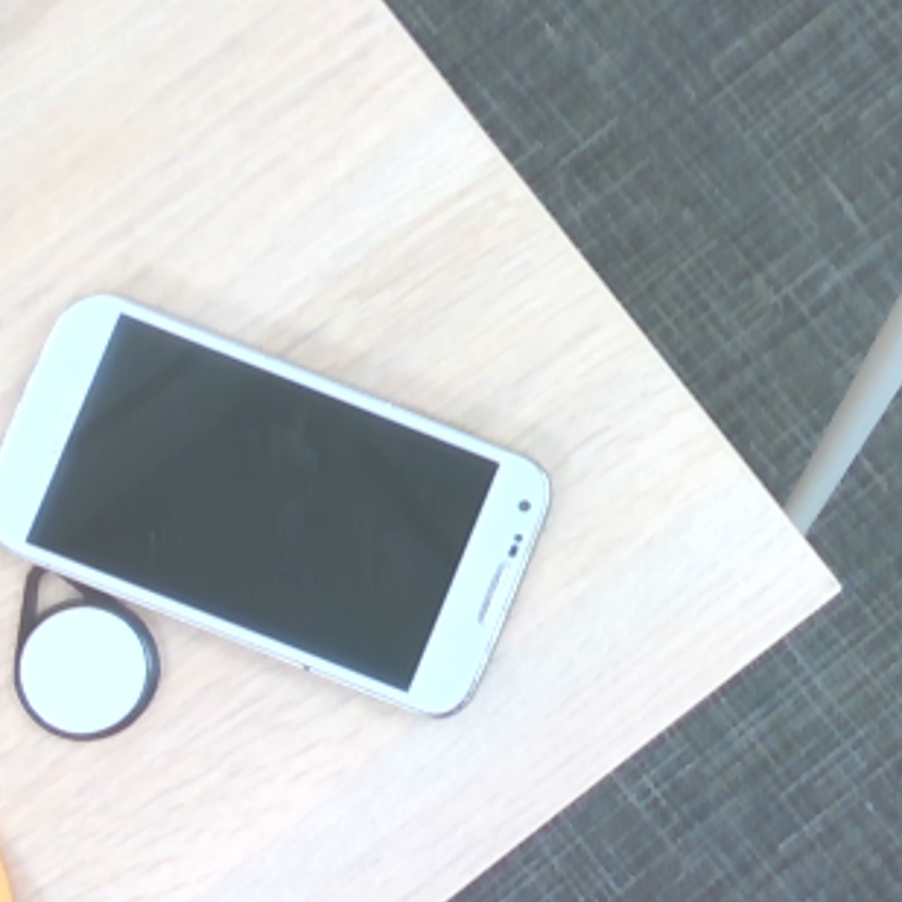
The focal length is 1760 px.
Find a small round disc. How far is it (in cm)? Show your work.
Location: (80, 672)
Endpoints: (17, 638), (151, 696)
Apparent span = √((151 - 17)² + (696 - 638)²) = 146 px
Actual span ≈ 3.5 cm
Depth = focal length × actual span / apparent span = 1760 × 3.5 / 146 = 42.2 cm
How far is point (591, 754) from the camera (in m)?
0.429
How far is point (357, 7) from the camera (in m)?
0.435
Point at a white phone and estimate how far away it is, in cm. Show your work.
Location: (264, 497)
Endpoints: (18, 408), (511, 604)
Apparent span = √((511 - 18)² + (604 - 408)²) = 531 px
Actual span ≈ 12.7 cm
Depth = focal length × actual span / apparent span = 1760 × 12.7 / 531 = 42.1 cm
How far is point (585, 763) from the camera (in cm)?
42.9
